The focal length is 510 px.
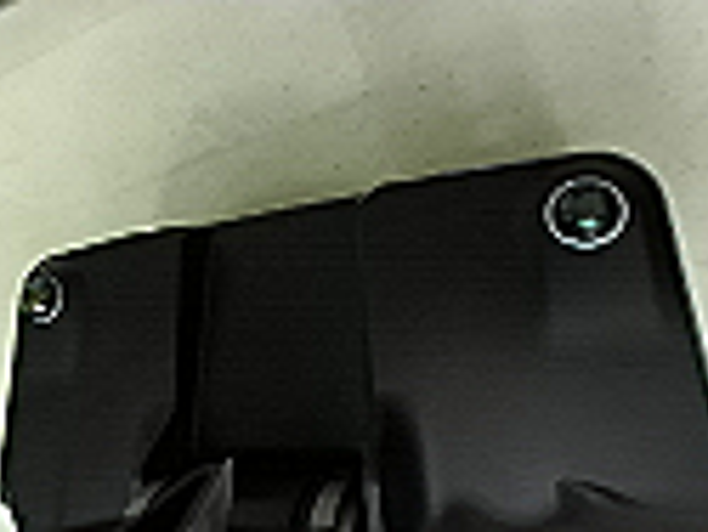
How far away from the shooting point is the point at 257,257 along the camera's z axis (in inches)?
20.56

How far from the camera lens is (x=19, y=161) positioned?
0.95 metres

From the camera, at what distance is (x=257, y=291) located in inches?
20.02

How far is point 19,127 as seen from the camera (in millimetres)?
963

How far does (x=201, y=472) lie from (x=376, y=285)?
0.30 metres

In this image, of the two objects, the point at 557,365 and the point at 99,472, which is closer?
the point at 557,365

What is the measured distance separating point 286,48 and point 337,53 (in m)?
0.09

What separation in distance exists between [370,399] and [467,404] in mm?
73

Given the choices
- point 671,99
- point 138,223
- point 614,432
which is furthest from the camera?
point 138,223

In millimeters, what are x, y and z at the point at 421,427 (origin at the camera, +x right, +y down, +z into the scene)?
(51, 122, 392)

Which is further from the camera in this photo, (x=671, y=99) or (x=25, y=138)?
(x=25, y=138)

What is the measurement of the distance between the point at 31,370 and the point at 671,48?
0.84 m

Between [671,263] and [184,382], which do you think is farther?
[184,382]

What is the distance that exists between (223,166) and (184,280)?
1.208ft

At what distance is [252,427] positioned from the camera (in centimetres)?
46.3

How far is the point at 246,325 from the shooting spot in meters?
0.50

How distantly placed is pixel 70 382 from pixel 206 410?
15.7 centimetres

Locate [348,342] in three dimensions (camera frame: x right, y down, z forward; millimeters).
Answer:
(-5, 68, 456)

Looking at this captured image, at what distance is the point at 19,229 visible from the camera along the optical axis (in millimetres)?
934

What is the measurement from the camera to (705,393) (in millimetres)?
357

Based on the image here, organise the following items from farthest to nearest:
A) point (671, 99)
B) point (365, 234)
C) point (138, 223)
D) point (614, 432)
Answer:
point (138, 223)
point (671, 99)
point (365, 234)
point (614, 432)

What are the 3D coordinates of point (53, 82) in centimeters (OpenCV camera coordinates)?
(-58.0, -35.7, 94.9)

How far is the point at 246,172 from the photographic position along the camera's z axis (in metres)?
0.81
